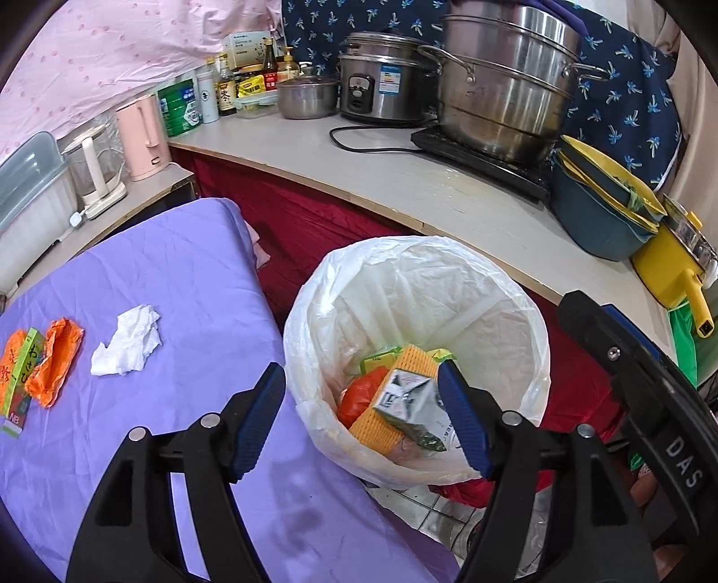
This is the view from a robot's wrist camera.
depth of point (371, 503) (inches) = 6.8
greater camera distance (point (384, 470), point (522, 337)) = point (522, 337)
farther target (point (490, 402), point (260, 179)) = point (260, 179)
closer one (point (327, 463), point (324, 276)) = point (327, 463)
Euclidean distance point (260, 179) to point (522, 337) (inches) = 23.5
